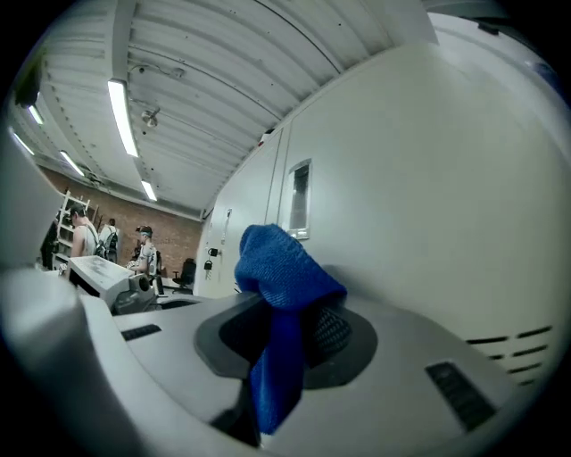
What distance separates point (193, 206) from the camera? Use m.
4.193 m

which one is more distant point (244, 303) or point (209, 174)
point (209, 174)

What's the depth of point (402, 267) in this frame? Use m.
0.067 m

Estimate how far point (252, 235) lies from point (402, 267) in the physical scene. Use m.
0.109 m

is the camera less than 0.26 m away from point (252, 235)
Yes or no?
yes

